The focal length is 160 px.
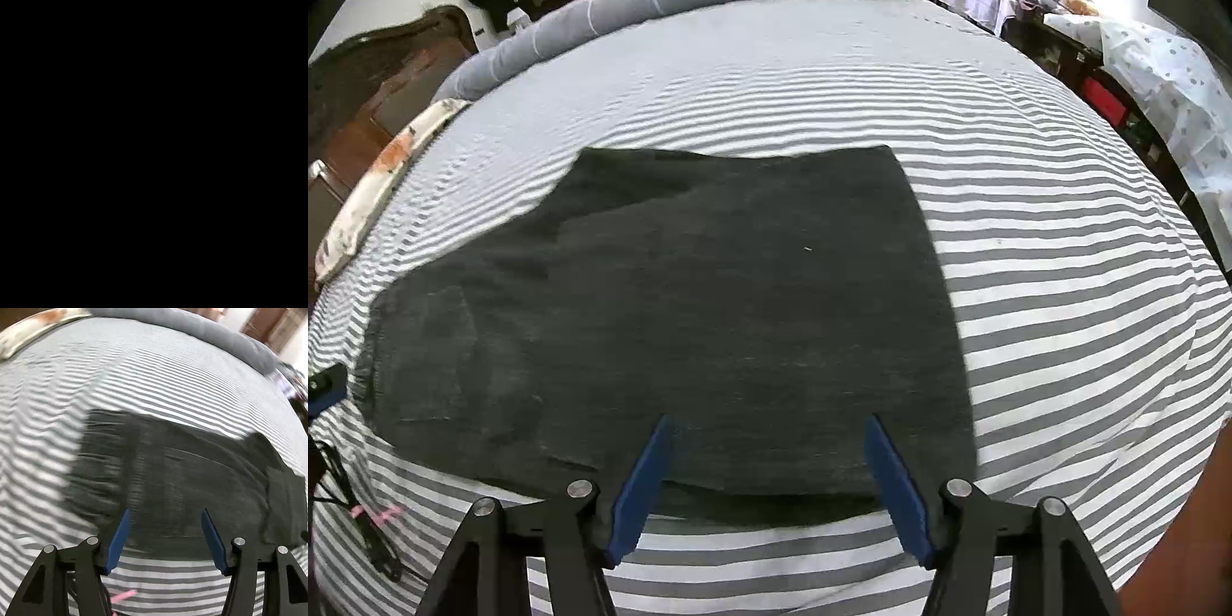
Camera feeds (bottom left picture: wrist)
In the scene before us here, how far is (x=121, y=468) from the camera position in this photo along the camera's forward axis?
18.3cm

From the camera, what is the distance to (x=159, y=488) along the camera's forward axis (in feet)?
0.592

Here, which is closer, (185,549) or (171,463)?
(185,549)

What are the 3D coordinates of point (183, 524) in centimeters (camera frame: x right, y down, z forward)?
(3.4, 7.4, 17.2)

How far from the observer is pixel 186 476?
0.201 metres

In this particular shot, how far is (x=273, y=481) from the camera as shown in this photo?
254 mm

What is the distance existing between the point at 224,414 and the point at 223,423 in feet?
0.130

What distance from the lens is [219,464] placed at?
0.229 m

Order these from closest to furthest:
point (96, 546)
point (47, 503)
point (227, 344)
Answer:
point (96, 546), point (47, 503), point (227, 344)

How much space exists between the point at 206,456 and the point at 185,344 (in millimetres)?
608

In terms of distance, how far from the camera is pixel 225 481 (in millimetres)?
217

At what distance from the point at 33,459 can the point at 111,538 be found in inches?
6.62

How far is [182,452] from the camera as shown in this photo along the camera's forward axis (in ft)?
0.717

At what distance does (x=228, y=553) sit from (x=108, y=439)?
0.618 ft

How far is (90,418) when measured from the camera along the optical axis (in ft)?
0.703

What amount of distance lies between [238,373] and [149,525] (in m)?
0.734

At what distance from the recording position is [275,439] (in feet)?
1.190

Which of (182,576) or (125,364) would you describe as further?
(125,364)

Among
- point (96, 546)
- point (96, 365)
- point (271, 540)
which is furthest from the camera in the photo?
point (96, 365)

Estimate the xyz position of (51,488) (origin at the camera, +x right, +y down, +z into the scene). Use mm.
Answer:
(-122, 29, 154)

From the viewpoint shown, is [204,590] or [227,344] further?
[227,344]

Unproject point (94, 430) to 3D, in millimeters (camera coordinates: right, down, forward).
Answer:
(-85, -45, 205)

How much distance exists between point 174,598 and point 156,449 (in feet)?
0.631
